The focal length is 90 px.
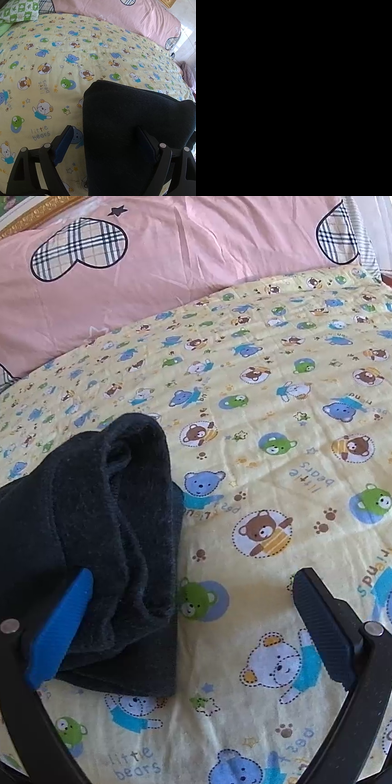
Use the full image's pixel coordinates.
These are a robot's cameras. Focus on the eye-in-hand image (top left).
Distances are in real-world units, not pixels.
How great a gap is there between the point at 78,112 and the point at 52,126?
4.6cm

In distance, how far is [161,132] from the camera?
0.325 ft

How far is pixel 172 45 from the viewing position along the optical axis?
1.639ft

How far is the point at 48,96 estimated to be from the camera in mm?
140

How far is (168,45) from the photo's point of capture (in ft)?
1.655

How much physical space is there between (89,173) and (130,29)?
62.1cm

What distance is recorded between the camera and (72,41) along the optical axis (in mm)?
231

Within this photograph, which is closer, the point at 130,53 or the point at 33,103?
the point at 33,103

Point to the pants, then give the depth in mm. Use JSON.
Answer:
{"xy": [129, 128], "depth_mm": 102}

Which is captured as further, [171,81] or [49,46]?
[171,81]

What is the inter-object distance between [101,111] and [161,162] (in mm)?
84

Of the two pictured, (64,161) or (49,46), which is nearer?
(64,161)

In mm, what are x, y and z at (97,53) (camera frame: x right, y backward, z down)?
(-3, -242, -127)

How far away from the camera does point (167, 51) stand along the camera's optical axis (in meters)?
0.510

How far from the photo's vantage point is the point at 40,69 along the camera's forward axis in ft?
0.520

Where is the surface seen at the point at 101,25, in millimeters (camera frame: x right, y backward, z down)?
(9, -328, -334)

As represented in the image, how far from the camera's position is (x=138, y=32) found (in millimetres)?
422

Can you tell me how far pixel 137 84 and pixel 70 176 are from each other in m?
0.225
